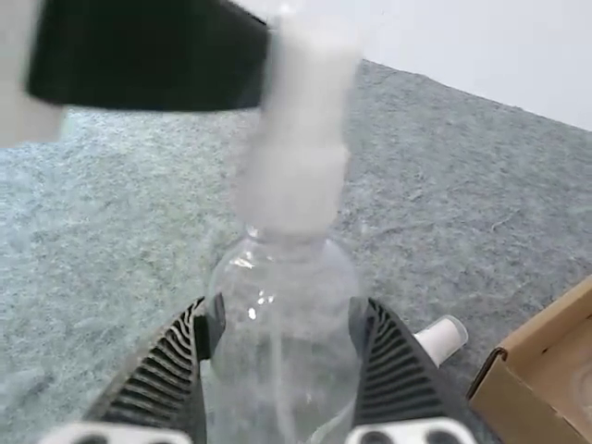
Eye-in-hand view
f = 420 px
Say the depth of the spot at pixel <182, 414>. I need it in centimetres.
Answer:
Roughly 9 cm.
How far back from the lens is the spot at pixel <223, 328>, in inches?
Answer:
Roughly 5 in.
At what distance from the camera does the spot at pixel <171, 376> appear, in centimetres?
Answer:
It's about 9 cm away.
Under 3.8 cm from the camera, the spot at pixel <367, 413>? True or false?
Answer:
false
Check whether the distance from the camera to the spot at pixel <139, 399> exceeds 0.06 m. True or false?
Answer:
true
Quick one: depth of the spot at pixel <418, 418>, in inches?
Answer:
I'd estimate 3 in.
